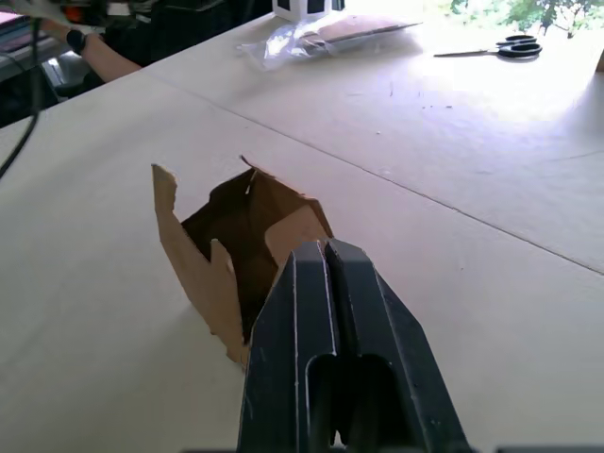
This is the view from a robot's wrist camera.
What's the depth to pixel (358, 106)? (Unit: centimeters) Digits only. 43.2
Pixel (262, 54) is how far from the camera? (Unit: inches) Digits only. 22.3
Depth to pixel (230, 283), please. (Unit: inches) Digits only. 5.7
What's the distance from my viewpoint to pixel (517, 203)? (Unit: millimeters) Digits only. 277
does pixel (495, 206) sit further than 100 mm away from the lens yep
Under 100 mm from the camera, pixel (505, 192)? nope
